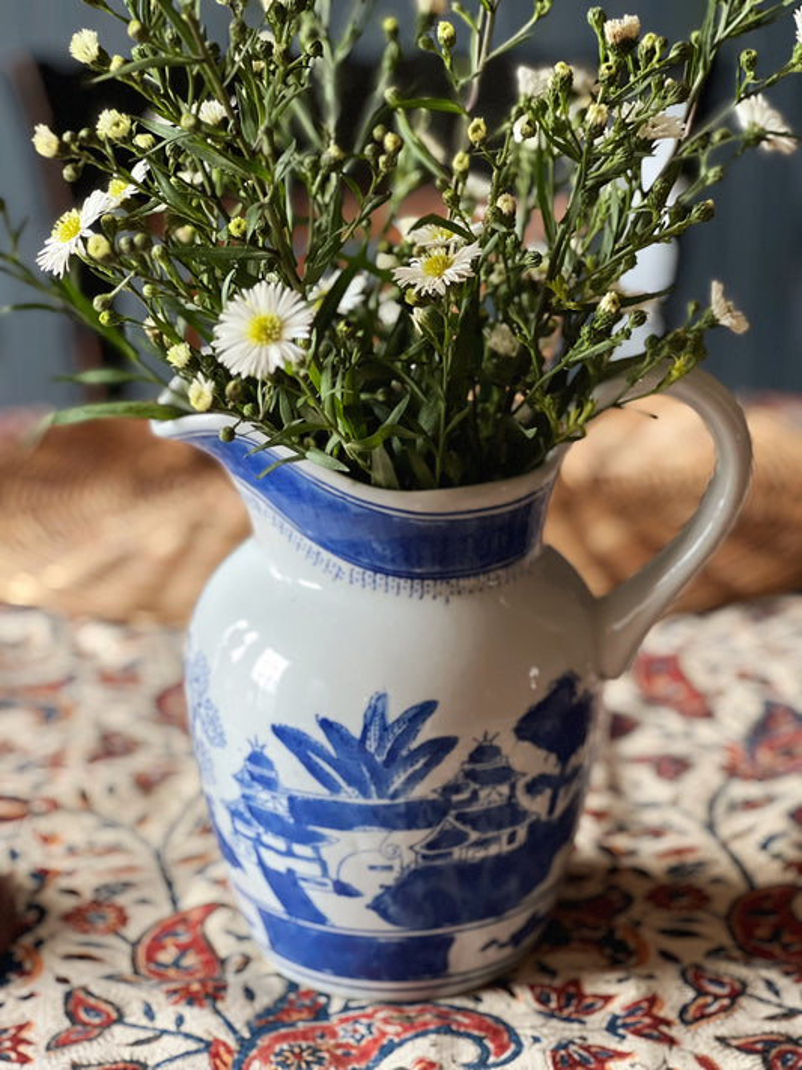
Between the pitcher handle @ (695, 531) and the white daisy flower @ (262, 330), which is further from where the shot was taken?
pitcher handle
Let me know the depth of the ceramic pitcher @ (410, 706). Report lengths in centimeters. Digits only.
62.6
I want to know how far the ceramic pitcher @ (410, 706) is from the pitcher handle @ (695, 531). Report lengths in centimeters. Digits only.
12.4
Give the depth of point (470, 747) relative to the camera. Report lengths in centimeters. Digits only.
63.3
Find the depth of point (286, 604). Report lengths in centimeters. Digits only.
64.6
